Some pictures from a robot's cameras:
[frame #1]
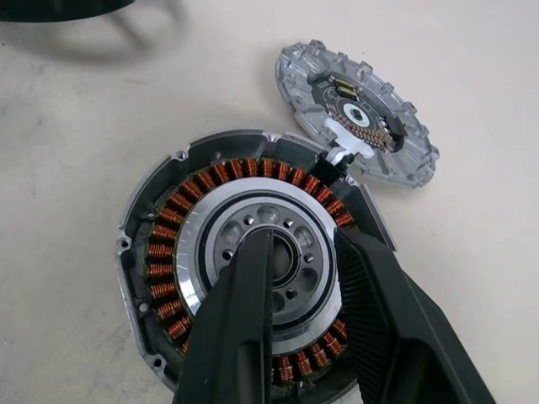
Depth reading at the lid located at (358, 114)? approx. 16.4 centimetres
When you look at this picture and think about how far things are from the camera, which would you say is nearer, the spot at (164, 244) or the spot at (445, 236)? the spot at (164, 244)
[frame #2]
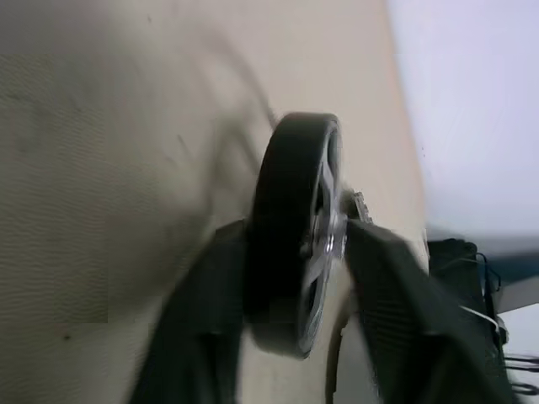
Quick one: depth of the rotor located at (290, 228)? approx. 9.0 centimetres
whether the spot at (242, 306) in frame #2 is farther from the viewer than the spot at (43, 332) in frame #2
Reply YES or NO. YES
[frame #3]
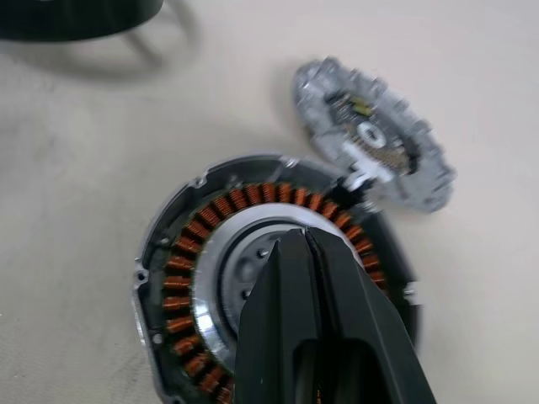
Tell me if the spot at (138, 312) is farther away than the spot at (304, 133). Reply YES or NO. NO
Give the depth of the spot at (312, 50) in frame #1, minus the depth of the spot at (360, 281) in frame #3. 10.1 centimetres
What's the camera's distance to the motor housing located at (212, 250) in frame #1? approx. 10.5 centimetres
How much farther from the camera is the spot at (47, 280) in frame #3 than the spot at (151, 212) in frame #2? 2.3 centimetres
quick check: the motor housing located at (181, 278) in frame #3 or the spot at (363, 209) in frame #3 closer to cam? the motor housing located at (181, 278) in frame #3
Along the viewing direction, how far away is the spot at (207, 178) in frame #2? approx. 10.1 centimetres
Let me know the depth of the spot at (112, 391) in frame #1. approx. 10.2 centimetres
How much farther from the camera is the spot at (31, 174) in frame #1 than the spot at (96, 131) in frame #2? 4.5 centimetres
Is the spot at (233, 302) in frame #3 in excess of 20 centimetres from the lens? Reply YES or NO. NO
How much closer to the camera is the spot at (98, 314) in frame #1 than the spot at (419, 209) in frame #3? 3.4 centimetres
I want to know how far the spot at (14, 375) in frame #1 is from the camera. approx. 9.6 centimetres
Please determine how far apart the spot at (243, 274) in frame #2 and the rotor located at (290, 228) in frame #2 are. approx. 1.7 centimetres
